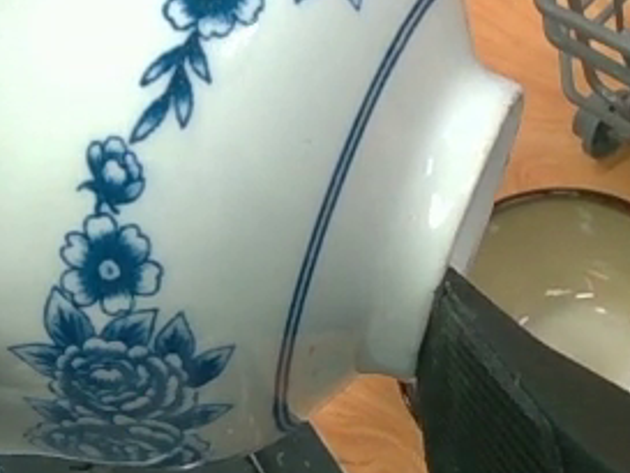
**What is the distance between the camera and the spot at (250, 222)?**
11.6 cm

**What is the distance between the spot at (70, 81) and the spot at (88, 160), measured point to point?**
0.9 cm

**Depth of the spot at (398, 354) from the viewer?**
14.1 cm

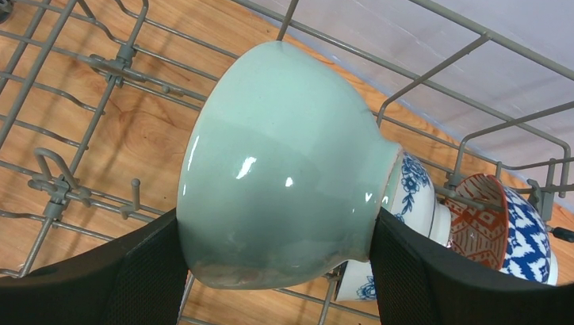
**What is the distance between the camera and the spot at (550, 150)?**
31.4 cm

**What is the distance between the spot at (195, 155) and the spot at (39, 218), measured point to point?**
22.5 cm

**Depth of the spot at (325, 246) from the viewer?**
11.7 cm

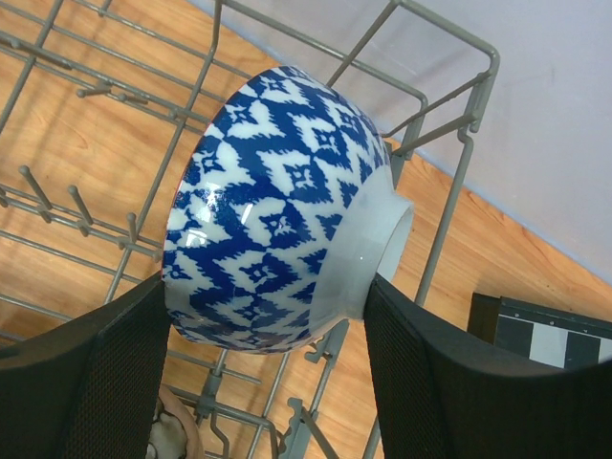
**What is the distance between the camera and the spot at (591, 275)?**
42.4 cm

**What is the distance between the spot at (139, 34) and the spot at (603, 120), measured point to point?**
33.7 cm

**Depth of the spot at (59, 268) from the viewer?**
30.2 cm

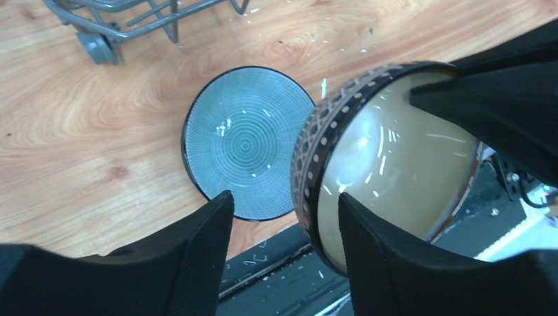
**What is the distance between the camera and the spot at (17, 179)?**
24.0 cm

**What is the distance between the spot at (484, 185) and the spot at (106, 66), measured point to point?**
44.7 cm

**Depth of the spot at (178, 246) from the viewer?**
8.1 cm

